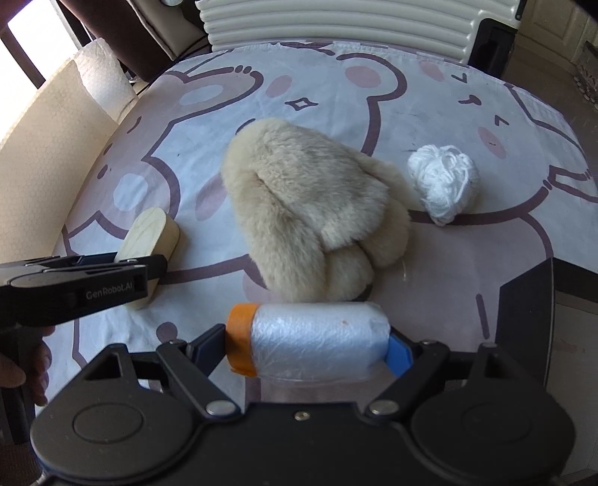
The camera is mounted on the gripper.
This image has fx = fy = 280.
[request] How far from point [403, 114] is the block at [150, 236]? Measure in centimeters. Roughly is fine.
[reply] 28
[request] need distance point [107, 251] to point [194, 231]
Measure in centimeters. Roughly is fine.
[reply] 11
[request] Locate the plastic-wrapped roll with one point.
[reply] [318, 333]
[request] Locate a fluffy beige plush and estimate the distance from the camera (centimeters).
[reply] [310, 209], 15 cm
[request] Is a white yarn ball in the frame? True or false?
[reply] True
